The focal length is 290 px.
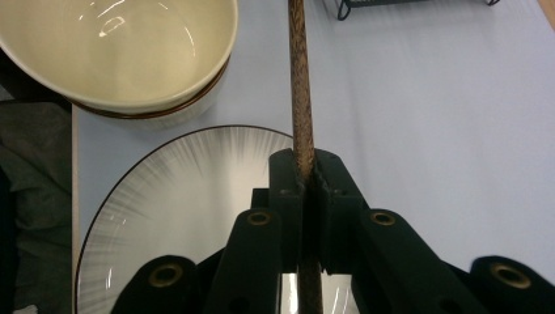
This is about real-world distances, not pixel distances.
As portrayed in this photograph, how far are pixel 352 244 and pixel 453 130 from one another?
25.2 cm

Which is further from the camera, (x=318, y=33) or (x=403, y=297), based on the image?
(x=318, y=33)

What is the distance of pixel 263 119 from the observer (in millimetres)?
245

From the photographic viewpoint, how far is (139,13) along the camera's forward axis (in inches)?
8.02

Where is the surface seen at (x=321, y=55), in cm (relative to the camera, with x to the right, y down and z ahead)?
(4.3, -9.7, 27.2)

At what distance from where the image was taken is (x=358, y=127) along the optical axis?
255 mm

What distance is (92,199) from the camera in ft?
0.679

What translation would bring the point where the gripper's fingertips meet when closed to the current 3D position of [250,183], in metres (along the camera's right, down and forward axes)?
(-0.028, 0.014, 0.100)

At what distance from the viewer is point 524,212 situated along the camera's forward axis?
0.833 ft

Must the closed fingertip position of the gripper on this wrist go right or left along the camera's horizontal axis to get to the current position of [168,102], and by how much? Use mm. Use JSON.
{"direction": "left", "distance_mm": 68}

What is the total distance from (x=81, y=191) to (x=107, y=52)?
0.102 meters

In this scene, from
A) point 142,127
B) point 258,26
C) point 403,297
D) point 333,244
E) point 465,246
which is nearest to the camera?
point 403,297

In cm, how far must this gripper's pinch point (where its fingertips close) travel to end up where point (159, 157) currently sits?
11.3

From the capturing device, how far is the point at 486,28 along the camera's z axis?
314 mm

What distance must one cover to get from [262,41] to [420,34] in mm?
169

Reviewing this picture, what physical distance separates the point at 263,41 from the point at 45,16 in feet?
0.535

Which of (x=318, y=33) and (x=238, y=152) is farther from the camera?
(x=318, y=33)

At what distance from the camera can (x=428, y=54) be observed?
11.49 inches

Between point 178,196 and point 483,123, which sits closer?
point 178,196

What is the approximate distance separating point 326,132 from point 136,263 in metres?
0.175

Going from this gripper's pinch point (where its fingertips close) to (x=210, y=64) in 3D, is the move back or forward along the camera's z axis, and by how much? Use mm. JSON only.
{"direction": "forward", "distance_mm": 72}

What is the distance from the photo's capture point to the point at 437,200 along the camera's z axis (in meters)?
0.245

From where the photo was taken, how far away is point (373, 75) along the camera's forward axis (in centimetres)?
27.4

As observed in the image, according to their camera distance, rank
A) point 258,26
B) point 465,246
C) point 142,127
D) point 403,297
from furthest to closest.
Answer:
point 258,26 → point 465,246 → point 142,127 → point 403,297

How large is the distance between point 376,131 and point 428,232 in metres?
0.096

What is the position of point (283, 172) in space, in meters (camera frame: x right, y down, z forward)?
(0.002, 0.005, 0.088)

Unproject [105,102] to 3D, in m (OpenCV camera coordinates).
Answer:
(-0.083, -0.026, 0.137)
